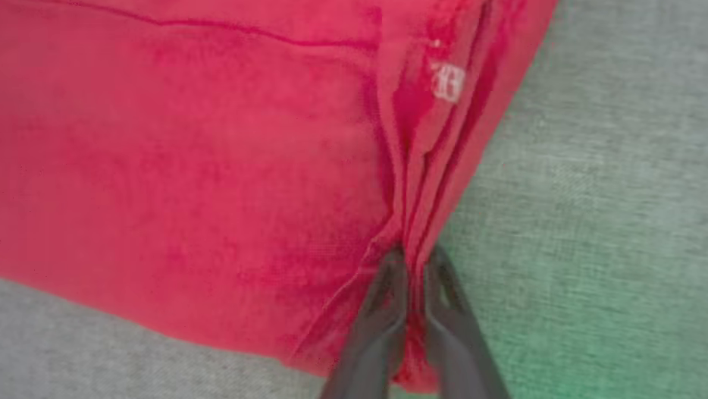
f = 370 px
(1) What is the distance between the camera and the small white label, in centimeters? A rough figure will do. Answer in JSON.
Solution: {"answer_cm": 8}
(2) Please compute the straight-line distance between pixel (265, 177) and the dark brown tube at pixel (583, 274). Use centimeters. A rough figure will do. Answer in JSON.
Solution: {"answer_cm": null}
